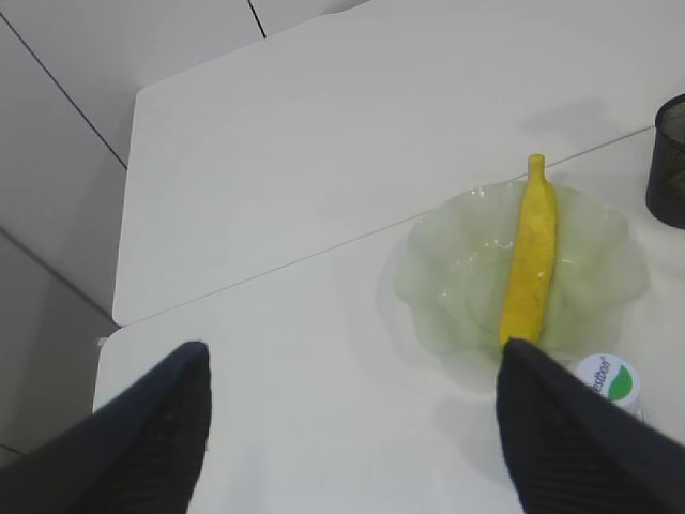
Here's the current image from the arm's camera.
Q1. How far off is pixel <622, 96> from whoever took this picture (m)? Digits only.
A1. 0.665

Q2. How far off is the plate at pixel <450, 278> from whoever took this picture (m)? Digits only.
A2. 0.552

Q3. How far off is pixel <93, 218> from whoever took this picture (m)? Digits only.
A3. 1.253

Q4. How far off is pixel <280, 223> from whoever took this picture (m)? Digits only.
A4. 0.699

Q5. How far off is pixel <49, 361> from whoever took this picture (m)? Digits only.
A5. 1.272

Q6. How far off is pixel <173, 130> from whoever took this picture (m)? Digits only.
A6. 0.932

